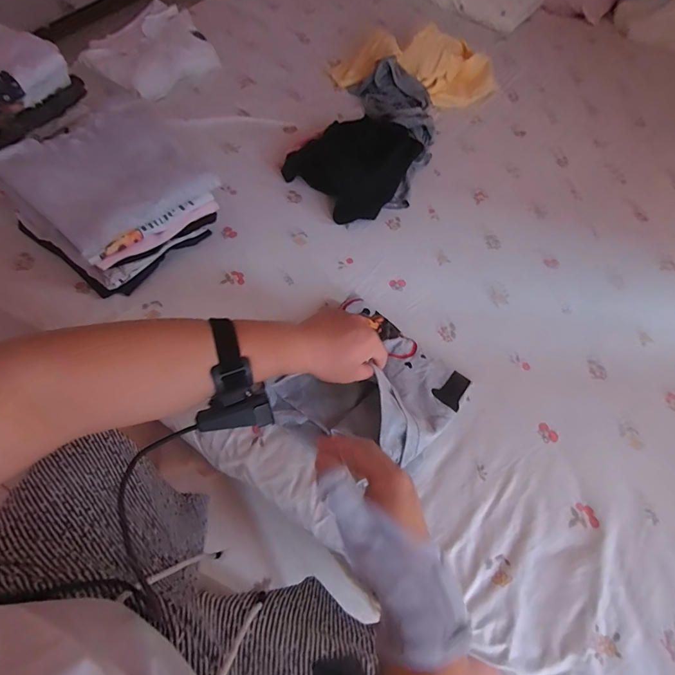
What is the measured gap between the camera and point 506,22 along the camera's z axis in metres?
1.04

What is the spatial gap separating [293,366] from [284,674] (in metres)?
0.33

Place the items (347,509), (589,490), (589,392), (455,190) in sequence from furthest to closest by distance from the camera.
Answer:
(455,190) > (589,392) > (589,490) > (347,509)

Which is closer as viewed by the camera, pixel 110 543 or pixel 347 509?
pixel 347 509

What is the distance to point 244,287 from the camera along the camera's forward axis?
24.81 inches

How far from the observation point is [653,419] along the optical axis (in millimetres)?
544

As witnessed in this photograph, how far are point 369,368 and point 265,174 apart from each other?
1.570 ft

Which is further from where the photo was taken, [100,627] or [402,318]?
[402,318]

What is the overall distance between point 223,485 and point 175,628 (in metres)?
0.66

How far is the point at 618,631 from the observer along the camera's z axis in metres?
0.42

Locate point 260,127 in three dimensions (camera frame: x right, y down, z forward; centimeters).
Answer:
(-15.7, -42.7, 80.0)

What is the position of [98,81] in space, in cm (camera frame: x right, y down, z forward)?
(-49.0, -52.3, 80.0)

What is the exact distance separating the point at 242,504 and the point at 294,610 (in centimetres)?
58.7

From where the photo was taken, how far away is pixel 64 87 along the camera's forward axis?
67.2cm

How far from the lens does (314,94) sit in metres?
0.88

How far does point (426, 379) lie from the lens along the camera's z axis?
21.17 inches

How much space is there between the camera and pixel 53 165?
0.57m

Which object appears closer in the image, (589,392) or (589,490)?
(589,490)

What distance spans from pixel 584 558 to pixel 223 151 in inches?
33.71

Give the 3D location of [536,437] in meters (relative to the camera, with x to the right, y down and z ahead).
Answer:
(0.271, 0.138, 0.527)

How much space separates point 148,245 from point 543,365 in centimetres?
62.0

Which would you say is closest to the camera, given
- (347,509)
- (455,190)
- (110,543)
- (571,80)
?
(347,509)

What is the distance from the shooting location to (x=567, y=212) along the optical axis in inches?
30.27
